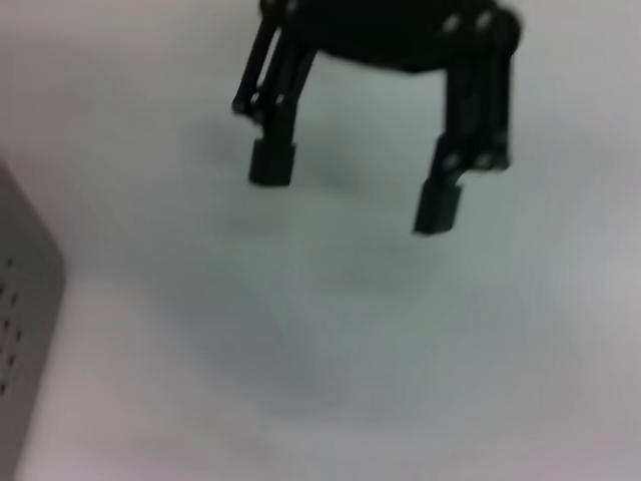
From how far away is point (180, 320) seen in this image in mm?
274

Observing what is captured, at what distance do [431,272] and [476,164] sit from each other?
9.1 centimetres

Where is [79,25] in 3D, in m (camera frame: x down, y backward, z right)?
(-0.128, -0.362, -0.138)

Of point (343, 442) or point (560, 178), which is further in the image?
point (560, 178)

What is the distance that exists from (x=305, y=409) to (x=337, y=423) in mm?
14

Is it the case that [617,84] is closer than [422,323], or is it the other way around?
[422,323]

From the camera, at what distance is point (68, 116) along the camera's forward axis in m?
0.33

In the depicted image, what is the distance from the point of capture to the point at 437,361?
0.868 feet

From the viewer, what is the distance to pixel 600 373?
26.1 centimetres

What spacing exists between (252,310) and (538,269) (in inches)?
5.25

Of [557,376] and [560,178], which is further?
[560,178]

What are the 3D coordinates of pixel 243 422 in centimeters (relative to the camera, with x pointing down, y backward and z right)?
(7.4, -25.2, -2.9)

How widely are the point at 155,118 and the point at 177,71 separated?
1.38 inches

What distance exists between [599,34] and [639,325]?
7.17 inches

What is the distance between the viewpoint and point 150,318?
0.27m

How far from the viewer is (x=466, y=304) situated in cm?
27.7

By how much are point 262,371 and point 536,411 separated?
0.377 feet

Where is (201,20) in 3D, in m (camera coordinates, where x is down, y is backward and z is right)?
(-0.133, -0.365, -0.066)

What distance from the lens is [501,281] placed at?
0.28 metres

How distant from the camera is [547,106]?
1.091ft

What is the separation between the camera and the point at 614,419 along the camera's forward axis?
25.2 centimetres
